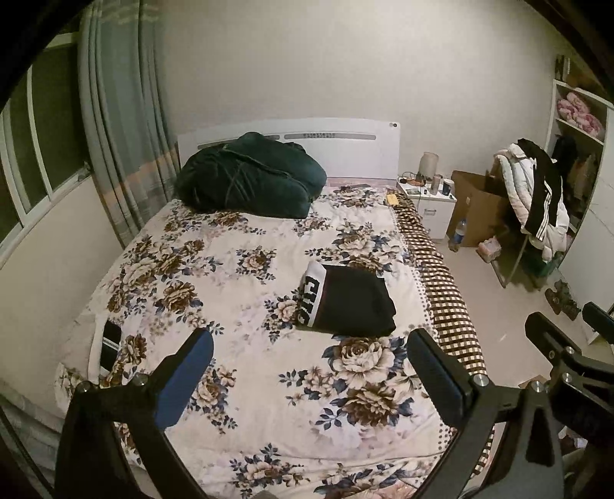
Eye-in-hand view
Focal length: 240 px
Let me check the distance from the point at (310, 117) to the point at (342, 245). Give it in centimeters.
109 centimeters

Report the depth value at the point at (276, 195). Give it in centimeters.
125 centimeters

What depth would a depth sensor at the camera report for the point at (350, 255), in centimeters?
102 centimeters

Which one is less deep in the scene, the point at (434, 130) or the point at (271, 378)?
the point at (271, 378)

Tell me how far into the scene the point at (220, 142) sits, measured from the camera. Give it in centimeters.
161 centimeters

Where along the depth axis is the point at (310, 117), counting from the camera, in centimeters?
151 centimeters

